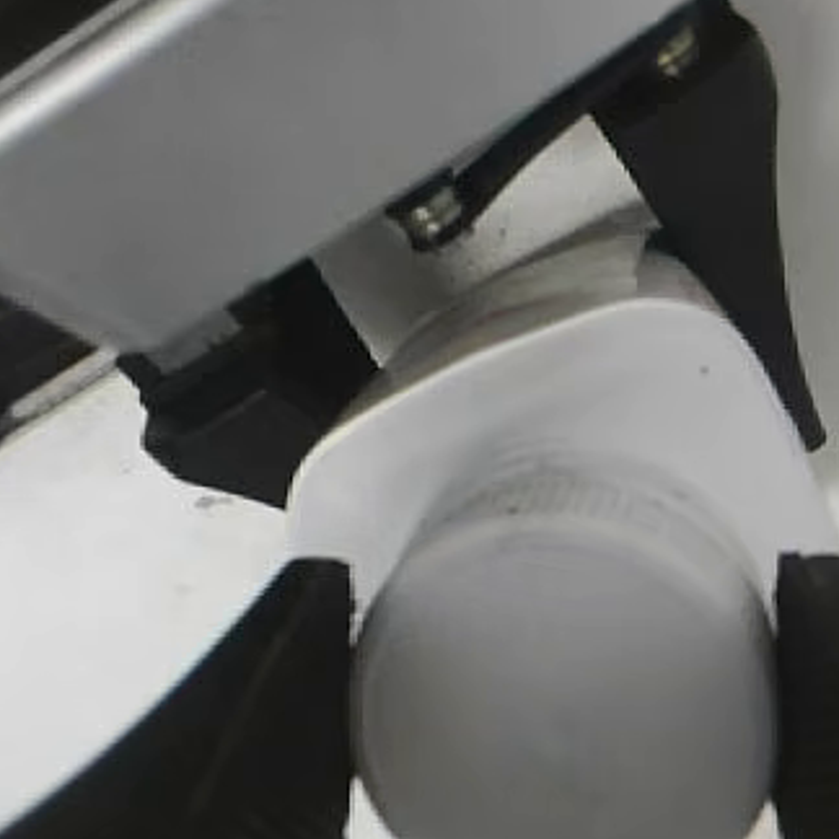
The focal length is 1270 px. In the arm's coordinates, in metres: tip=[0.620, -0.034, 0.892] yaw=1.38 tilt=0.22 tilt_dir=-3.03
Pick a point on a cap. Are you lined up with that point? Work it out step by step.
Cap: pixel (560, 721)
Going straight down, the gripper lands at: (568, 654)
Error right in the image ≈ 0.000 m
Error up in the image ≈ 0.000 m
Image right, in the arm's axes = (cos(yaw), sin(yaw)) = (cos(1.38), sin(1.38)) = (0.190, 0.982)
Image up, in the arm's axes = (-sin(yaw), cos(yaw)) = (-0.982, 0.190)
Move = error right × image right + error up × image up = 0.000 × (0.190, 0.982) + 0.000 × (-0.982, 0.190) = (0.000, 0.000) m
Goal = tip + move = (0.620, -0.034) + (0.000, 0.000) = (0.620, -0.034) m
Distance to move = √(0.000² + 0.000²) = 0.000 m
Lined up (within 0.02 m)? 0.000 < 0.02, so yes
